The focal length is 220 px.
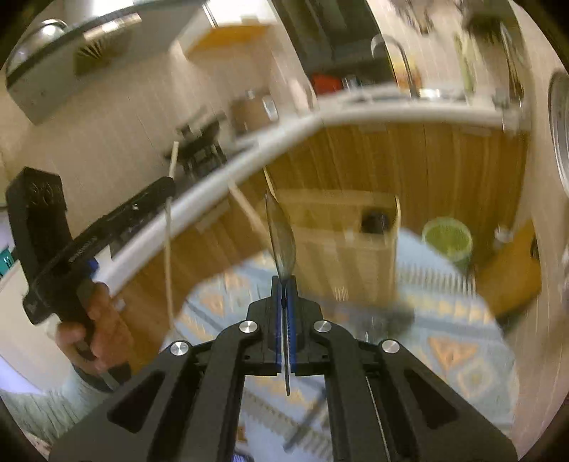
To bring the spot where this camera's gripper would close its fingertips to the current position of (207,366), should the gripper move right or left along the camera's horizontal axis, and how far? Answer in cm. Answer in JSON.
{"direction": "left", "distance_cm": 2.7}

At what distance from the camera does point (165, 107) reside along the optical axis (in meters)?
0.961

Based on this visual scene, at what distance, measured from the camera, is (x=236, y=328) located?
7.8cm

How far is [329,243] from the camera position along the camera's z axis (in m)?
0.237

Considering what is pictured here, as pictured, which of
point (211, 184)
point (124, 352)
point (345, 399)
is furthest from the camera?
point (211, 184)

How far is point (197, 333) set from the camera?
36.4 cm

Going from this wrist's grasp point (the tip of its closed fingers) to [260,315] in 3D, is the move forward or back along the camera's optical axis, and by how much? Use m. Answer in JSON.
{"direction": "back", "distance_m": 0.040}

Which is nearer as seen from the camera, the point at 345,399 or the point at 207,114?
the point at 345,399

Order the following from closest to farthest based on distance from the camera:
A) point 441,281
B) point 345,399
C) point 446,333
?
point 345,399 < point 446,333 < point 441,281

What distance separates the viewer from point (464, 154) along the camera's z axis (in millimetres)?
659

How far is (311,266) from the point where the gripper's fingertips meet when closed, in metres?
0.164

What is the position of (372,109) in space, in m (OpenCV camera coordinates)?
(0.402, -0.555, 0.820)

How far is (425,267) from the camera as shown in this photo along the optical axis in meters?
0.306

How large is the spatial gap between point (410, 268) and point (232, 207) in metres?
0.611

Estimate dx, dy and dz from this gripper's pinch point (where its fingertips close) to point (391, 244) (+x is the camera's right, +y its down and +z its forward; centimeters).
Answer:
(10.9, -2.4, 7.8)

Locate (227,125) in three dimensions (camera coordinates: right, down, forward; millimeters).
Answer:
(-359, -675, 1237)

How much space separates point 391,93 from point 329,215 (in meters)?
1.290

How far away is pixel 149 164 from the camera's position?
0.982m

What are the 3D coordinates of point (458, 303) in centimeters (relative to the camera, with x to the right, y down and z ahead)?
(25.8, 10.5, 23.5)

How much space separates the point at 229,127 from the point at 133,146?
61.3cm

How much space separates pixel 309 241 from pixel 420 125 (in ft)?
2.840

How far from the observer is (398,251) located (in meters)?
0.351

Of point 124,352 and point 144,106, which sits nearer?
point 124,352

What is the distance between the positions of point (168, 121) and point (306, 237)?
1192 mm

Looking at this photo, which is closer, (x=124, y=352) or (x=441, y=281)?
(x=124, y=352)

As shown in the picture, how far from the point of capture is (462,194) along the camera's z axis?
77.3 cm

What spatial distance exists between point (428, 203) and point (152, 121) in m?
1.535
